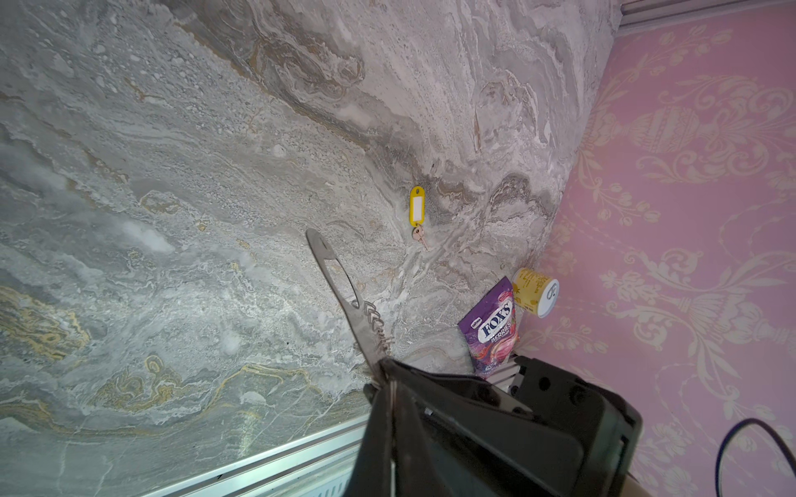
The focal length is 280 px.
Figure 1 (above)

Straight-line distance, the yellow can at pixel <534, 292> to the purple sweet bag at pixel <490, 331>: 4.2 inches.
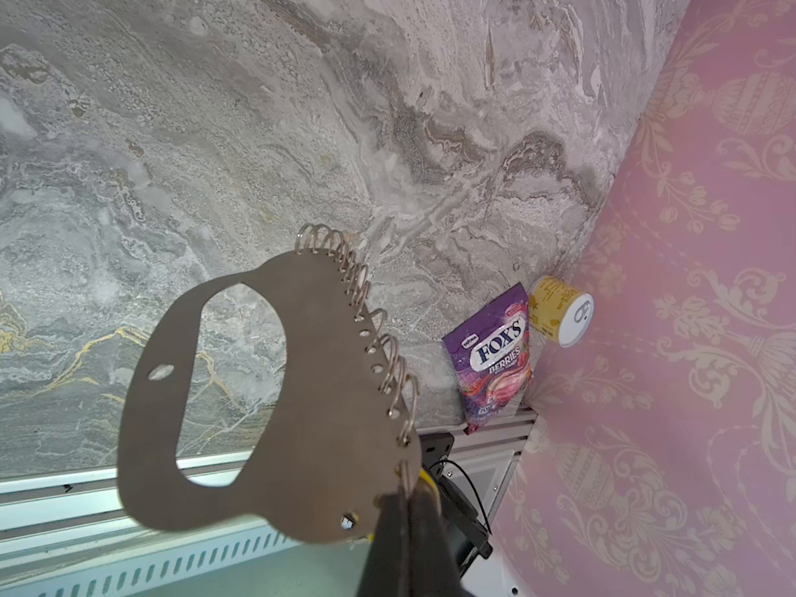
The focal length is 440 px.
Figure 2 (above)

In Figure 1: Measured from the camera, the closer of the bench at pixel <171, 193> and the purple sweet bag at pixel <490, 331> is the bench.
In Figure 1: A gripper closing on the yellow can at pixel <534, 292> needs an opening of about 3.4 inches.
